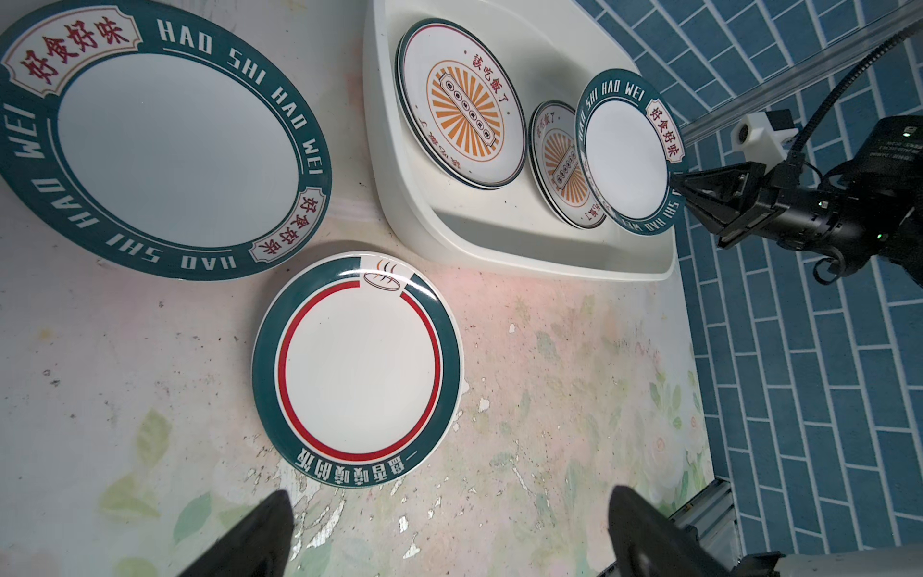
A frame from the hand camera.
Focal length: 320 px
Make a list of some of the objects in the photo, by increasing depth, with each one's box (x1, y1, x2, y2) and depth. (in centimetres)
1. white plate with orange print: [395, 18, 526, 189], 37.3 cm
2. white plastic basin: [363, 0, 675, 281], 44.5 cm
3. white plate with orange print: [529, 100, 605, 228], 47.0 cm

